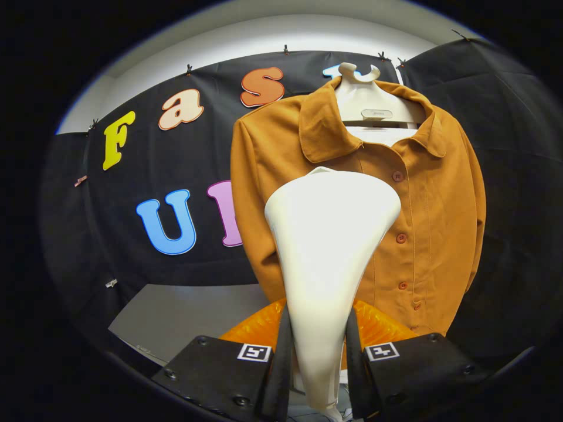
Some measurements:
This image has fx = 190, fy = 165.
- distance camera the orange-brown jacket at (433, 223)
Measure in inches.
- 8.7 in.
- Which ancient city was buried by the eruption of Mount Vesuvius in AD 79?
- Pompeii
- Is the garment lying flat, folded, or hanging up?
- It is hanging up on a hanger.
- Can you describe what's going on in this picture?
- A gripper holds a smooth white object that widens toward the top, in front of an orange-brown button-up jacket on a hanger, with colorful letters on a black cloth backdrop.
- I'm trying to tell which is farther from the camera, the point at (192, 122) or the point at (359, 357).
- The point at (192, 122).
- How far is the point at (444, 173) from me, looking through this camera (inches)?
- 8.3 in.
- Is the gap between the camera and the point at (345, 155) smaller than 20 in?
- Yes.
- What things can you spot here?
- A jacket, a hanger, colorful letters, black cloth, clips, a white object, gripper fingers with square markers
